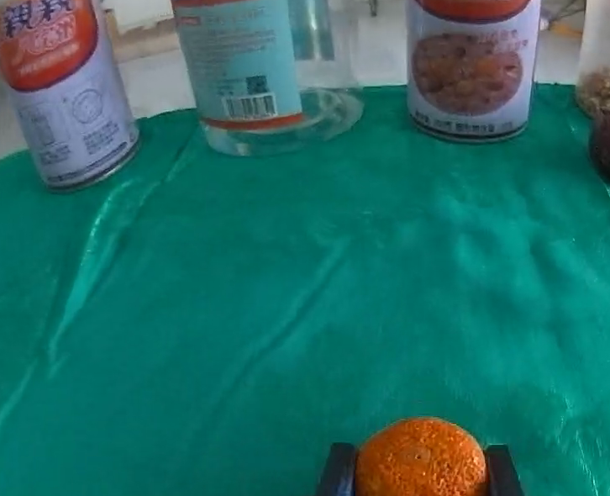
Compute the depth of the orange @ (421,488) in camera coordinates.
9.3 cm
Measure the straight-line distance from the orange @ (421,488) to the point at (469,35).
18.3 cm
I need the actual distance from the point at (240,135) to the point at (411,217), not the on-screen one.
9.8 cm
Please compare the point at (240,135) and the point at (469,35) and say which is nearer to the camera.
the point at (469,35)
Roughly how far is the point at (583,343) from the point at (94,37) in the actual scene?
25.6 cm
